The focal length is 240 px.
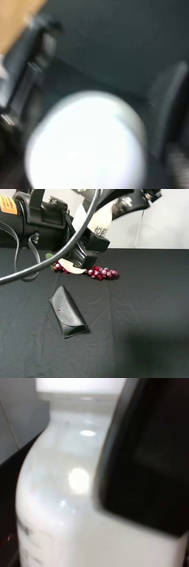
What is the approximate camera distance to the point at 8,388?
1.706 feet

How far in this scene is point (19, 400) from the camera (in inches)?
21.87

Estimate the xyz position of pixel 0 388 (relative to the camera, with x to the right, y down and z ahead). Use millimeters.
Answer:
(-199, -179, 505)

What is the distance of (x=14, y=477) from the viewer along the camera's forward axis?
1.730 ft

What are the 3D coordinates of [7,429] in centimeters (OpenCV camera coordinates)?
(-20.3, -10.0, 55.3)

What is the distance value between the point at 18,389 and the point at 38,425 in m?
0.113

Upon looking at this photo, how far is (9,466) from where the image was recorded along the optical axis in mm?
549

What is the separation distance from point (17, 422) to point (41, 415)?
0.250 ft

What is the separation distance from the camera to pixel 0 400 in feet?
1.692

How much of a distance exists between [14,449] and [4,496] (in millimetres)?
144

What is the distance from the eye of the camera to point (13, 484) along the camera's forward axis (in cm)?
51.4

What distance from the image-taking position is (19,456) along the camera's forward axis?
1.873ft

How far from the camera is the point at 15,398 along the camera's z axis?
1.787 feet

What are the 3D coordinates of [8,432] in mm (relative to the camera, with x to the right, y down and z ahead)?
(-201, -93, 559)

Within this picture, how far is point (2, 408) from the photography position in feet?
1.723
